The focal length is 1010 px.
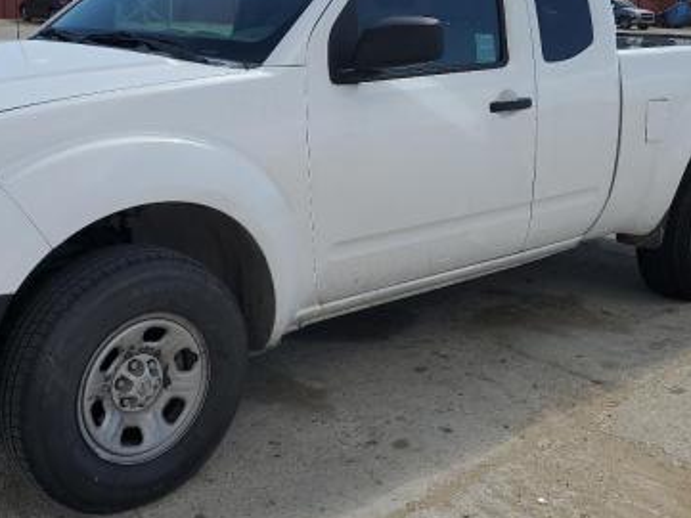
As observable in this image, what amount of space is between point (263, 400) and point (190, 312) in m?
1.03

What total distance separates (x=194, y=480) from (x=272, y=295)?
0.66 metres

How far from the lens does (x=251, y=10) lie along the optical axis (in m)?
3.58

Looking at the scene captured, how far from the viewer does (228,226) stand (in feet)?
10.7

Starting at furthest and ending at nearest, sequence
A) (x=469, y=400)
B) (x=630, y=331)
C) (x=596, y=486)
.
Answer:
(x=630, y=331), (x=469, y=400), (x=596, y=486)

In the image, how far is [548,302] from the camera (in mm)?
5342

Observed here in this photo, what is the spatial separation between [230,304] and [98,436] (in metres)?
0.57

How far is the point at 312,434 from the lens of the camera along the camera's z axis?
146 inches

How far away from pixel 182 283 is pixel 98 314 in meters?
0.30

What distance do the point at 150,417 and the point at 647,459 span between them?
5.77 feet

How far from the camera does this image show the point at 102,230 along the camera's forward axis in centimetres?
317

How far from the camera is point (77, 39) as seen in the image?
379cm

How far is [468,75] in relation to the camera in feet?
12.8

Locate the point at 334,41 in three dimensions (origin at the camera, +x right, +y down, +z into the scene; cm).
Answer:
(-4, -75, 344)

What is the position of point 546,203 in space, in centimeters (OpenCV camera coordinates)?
(85, -24, 434)

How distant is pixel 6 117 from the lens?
106 inches

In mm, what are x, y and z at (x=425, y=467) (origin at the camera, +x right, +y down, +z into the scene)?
(270, 708, 3511)

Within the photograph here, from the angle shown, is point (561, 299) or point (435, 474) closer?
point (435, 474)

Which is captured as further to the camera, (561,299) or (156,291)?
(561,299)

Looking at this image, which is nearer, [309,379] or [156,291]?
[156,291]

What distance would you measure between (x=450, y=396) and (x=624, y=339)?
1178 mm

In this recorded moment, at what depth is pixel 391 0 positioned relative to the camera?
3736 millimetres

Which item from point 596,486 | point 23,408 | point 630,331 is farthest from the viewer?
point 630,331
